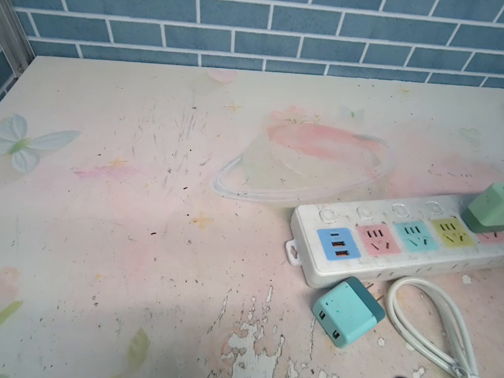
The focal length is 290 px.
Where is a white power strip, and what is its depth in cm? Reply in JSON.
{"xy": [371, 240], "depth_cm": 27.9}
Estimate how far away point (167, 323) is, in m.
0.247
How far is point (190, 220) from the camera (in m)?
0.313
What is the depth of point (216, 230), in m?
0.308
